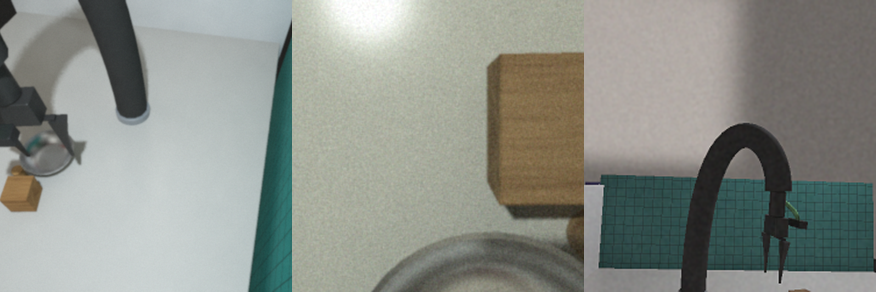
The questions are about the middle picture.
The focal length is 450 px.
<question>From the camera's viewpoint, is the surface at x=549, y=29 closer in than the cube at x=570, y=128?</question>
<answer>no</answer>
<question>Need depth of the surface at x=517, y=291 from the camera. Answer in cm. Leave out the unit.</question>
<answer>23</answer>
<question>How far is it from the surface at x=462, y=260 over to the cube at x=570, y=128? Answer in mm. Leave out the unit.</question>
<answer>91</answer>
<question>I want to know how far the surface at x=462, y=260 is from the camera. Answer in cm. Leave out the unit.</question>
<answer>22</answer>
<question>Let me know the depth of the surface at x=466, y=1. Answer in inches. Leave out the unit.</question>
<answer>9</answer>
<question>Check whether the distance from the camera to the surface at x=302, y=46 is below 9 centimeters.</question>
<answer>no</answer>
